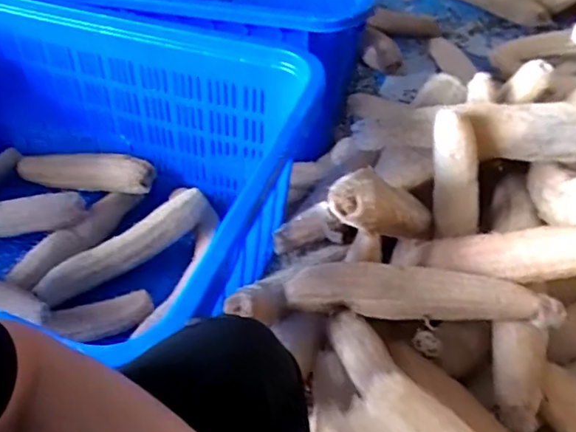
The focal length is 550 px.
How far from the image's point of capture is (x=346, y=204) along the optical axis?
0.748 metres

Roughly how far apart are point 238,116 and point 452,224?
1.315 ft

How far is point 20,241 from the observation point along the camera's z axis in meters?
1.038

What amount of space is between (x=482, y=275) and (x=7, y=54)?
3.089 ft

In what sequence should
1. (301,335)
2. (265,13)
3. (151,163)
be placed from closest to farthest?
(301,335) < (265,13) < (151,163)

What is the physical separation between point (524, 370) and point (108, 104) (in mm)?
815

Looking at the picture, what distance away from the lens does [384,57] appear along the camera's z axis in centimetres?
144.8

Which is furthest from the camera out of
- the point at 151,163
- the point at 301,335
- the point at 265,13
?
the point at 151,163

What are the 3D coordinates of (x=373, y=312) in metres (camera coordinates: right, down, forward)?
(0.116, 0.132, 0.772)

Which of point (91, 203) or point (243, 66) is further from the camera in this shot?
point (91, 203)

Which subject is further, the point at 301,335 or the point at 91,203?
the point at 91,203

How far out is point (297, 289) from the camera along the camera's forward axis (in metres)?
0.787

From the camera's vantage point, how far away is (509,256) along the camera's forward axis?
0.746 metres

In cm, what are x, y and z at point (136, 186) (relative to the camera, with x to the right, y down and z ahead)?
(-29.4, -5.7, 105.9)

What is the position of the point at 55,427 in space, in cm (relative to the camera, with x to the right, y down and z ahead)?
(-14.5, 13.2, 33.7)

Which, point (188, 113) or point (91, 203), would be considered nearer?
point (188, 113)

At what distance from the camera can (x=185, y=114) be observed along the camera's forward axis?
994mm

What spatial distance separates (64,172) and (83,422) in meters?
0.878

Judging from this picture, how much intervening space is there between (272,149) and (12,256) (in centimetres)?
56.2

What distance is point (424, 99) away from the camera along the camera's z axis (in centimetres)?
99.1

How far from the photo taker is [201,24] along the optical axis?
937mm

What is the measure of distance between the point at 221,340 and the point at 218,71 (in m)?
0.558

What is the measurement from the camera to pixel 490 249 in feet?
2.527
